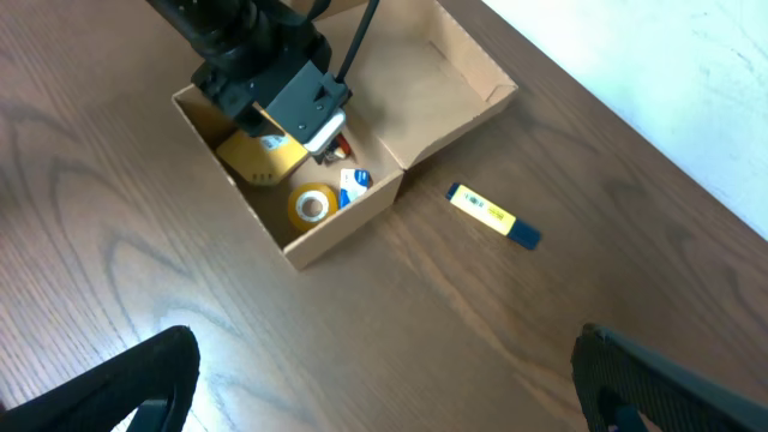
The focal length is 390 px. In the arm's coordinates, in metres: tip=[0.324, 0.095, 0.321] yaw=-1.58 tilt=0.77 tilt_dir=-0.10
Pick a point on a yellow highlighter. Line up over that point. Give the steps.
Yellow highlighter: pixel (489, 214)
Going straight down, the gripper lands at: (354, 351)
Gap right in the image ≈ 0.150 m
Gap up in the image ≈ 0.149 m
Image right, in the arm's axes = (cos(yaw), sin(yaw)) = (cos(-1.58), sin(-1.58)) = (-0.009, -1.000)
Image up, in the arm's axes = (-sin(yaw), cos(yaw)) = (1.000, -0.009)
Move = gap right * image right + gap up * image up = 0.150 * (-0.009, -1.000) + 0.149 * (1.000, -0.009) = (0.148, -0.151) m
Target = tip + move = (0.324, 0.095) + (0.148, -0.151) = (0.472, -0.056) m
Distance to move = sqrt(0.148^2 + (-0.151)^2) = 0.211 m
Lined up before the move (within 0.02 m)? 0.211 >= 0.02, so no
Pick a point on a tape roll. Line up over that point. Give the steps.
Tape roll: pixel (313, 204)
Going straight down, the gripper lands at: (354, 351)
Gap right in the image ≈ -0.049 m
Gap up in the image ≈ 0.156 m
Image right, in the arm's axes = (cos(yaw), sin(yaw)) = (cos(-1.58), sin(-1.58)) = (-0.009, -1.000)
Image up, in the arm's axes = (-sin(yaw), cos(yaw)) = (1.000, -0.009)
Move = gap right * image right + gap up * image up = -0.049 * (-0.009, -1.000) + 0.156 * (1.000, -0.009) = (0.156, 0.048) m
Target = tip + move = (0.324, 0.095) + (0.156, 0.048) = (0.480, 0.143) m
Distance to move = sqrt(0.156^2 + 0.048^2) = 0.163 m
Lined up before the move (within 0.02 m)? 0.163 >= 0.02, so no
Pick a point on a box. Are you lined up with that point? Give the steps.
Box: pixel (430, 85)
Going straight down, the gripper lands at: (354, 351)
Gap right in the image ≈ 0.070 m
Gap up in the image ≈ 0.262 m
Image right, in the arm's axes = (cos(yaw), sin(yaw)) = (cos(-1.58), sin(-1.58)) = (-0.009, -1.000)
Image up, in the arm's axes = (-sin(yaw), cos(yaw)) = (1.000, -0.009)
Move = gap right * image right + gap up * image up = 0.070 * (-0.009, -1.000) + 0.262 * (1.000, -0.009) = (0.261, -0.072) m
Target = tip + move = (0.324, 0.095) + (0.261, -0.072) = (0.585, 0.023) m
Distance to move = sqrt(0.261^2 + (-0.072)^2) = 0.271 m
Lined up (within 0.02 m)? 0.271 >= 0.02, so no
